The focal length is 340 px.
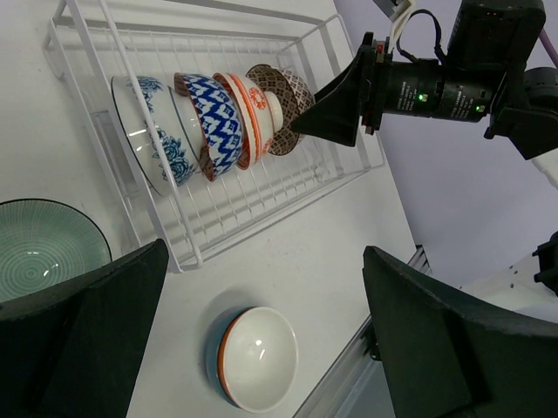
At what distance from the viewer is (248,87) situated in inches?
14.24

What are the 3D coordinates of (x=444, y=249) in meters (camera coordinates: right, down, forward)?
(0.450, 0.104, 0.918)

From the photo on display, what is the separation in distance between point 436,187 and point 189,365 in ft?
2.424

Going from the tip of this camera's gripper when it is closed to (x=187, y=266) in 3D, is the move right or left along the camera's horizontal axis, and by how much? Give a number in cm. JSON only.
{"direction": "left", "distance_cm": 7.2}

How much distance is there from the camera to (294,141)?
1.424ft

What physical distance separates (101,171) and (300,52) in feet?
1.476

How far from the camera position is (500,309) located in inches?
3.20

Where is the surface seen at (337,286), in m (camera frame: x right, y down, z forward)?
(0.113, 0.140, 0.640)

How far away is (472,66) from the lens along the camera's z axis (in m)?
0.321

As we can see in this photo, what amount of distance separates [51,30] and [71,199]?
15.8 cm

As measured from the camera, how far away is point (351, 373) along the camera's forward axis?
62.2 centimetres

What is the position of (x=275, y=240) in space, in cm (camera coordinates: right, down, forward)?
(-0.4, 4.7, 54.1)

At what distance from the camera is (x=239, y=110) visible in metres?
0.349

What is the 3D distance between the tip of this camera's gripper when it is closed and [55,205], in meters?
0.223

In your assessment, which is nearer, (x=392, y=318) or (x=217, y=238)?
(x=392, y=318)

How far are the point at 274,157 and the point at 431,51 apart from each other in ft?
1.634

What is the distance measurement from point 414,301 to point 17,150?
14.49 inches

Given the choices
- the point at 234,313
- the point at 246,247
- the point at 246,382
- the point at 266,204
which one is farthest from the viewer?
the point at 266,204

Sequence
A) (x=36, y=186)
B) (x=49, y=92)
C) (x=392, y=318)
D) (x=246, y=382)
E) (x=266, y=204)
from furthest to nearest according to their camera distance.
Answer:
(x=266, y=204) → (x=246, y=382) → (x=49, y=92) → (x=36, y=186) → (x=392, y=318)

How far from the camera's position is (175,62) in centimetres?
46.3

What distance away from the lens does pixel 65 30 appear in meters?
0.366

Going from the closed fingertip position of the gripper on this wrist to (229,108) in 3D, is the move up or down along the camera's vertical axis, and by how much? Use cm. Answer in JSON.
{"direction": "up", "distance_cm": 11.7}

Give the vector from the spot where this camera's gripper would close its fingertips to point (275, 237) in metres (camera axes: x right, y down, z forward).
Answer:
(0.002, 0.024, 0.394)

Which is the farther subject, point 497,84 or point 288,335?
point 288,335

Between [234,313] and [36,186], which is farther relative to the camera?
[234,313]

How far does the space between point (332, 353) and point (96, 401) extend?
0.559m

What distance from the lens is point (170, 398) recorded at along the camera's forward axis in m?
0.377
